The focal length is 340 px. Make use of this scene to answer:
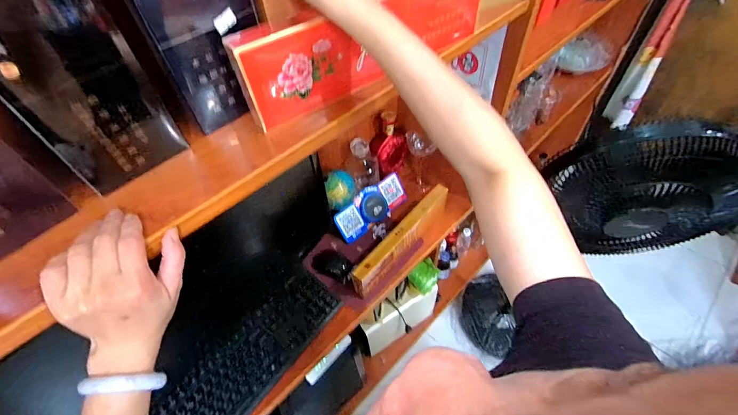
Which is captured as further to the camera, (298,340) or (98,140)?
(298,340)

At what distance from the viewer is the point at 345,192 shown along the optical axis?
812 millimetres

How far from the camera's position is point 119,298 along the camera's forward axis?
26.3cm

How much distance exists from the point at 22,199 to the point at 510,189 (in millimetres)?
425

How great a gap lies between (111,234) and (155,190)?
0.076m

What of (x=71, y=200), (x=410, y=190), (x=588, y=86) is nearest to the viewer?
(x=71, y=200)

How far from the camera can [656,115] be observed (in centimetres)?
183.2

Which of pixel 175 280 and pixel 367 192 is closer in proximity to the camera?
pixel 175 280

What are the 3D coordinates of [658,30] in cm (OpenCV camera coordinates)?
(106.7, -65.2, 124.9)

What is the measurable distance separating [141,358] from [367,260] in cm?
47.4

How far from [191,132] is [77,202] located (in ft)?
0.393

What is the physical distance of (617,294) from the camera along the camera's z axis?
62.14 inches

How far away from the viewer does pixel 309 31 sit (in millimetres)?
333

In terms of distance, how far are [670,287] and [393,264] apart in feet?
4.476

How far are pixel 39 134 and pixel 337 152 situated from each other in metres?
0.632

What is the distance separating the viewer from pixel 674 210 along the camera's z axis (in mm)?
627

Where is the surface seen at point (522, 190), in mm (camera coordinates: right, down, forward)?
(147, -17, 324)

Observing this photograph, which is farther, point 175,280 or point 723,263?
point 723,263

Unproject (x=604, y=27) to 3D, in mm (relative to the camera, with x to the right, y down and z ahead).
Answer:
(758, -579, 1090)

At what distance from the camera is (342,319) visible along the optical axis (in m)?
0.739

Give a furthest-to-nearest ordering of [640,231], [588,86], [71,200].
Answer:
1. [588,86]
2. [640,231]
3. [71,200]

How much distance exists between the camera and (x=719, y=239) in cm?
134.1

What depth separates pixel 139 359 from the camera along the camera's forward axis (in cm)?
29.0
